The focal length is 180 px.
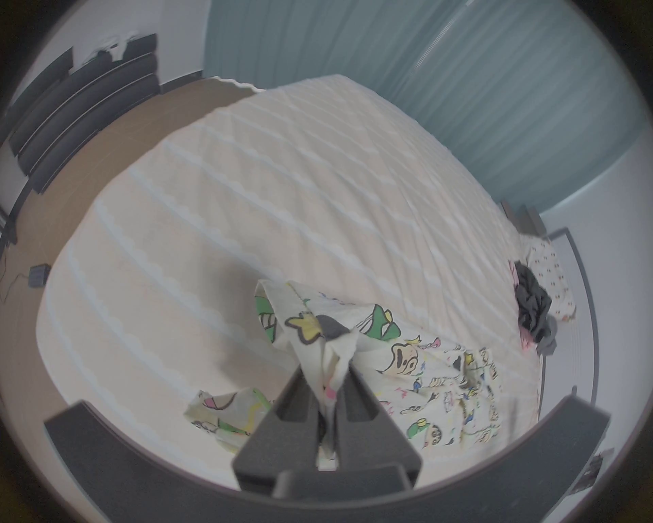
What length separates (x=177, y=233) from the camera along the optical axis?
173mm

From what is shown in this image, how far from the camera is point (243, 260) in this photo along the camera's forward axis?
0.20 m

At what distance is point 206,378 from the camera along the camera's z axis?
0.14m

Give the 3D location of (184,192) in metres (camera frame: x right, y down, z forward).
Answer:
(-0.194, -0.094, 0.192)

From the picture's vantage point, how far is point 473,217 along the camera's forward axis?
546 mm

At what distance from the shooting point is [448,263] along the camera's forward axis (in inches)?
13.76

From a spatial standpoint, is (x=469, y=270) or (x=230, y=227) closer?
(x=230, y=227)

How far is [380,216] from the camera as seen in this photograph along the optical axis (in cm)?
30.9

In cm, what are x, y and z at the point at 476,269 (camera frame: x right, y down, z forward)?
(42.5, 2.1, 40.4)

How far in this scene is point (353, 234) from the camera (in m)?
0.27

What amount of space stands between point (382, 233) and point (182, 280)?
0.30 m

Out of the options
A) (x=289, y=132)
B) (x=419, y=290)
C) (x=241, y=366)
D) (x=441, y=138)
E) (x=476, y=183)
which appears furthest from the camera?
(x=441, y=138)

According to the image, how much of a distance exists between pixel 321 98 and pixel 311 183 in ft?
1.43

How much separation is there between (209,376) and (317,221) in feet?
0.77

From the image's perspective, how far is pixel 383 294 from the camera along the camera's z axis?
9.82 inches

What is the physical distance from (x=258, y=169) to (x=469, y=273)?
528 millimetres

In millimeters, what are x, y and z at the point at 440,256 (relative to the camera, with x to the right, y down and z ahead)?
(249, -12, 341)

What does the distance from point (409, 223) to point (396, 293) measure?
0.509 ft

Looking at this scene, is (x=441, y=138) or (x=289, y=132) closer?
(x=289, y=132)

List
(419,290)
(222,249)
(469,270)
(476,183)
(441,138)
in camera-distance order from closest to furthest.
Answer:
(222,249)
(419,290)
(469,270)
(476,183)
(441,138)

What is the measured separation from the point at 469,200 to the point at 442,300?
0.60 metres

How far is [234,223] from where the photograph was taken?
206 mm

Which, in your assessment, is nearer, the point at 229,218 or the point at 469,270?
the point at 229,218
